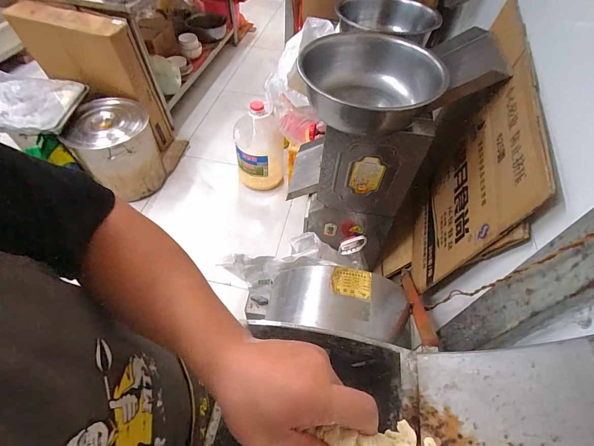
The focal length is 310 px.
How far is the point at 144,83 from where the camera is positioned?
5.482ft

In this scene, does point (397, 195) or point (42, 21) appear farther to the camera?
point (42, 21)

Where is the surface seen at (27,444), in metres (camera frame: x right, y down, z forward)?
(-0.158, 0.129, 0.182)

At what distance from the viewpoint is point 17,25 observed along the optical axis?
4.674ft

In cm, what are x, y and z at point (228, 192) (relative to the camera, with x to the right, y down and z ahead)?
(-40.9, -18.3, 185.1)

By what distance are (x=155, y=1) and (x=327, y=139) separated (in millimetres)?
1712

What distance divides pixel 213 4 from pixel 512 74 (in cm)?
228.3

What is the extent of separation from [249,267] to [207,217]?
0.952 m

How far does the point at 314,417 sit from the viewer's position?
0.692 ft

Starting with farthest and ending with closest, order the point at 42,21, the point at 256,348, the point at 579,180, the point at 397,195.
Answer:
the point at 42,21, the point at 579,180, the point at 397,195, the point at 256,348

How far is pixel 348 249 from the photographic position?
1.240 m

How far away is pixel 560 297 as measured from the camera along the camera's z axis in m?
0.469

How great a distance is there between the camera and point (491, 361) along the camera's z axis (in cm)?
50.4

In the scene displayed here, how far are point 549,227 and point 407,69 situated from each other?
56.5 centimetres

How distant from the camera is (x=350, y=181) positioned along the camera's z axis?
1.033m

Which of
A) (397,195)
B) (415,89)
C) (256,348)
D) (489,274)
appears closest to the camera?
(256,348)

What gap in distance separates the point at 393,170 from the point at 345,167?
14.8 centimetres

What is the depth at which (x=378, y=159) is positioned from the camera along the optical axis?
952 millimetres

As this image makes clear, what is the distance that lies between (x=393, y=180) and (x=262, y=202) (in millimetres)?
989

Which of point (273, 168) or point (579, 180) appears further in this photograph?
point (273, 168)

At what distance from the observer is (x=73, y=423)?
215 millimetres

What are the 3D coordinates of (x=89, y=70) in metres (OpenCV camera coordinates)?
(-1.001, -0.736, 1.502)

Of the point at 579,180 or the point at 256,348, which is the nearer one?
the point at 256,348
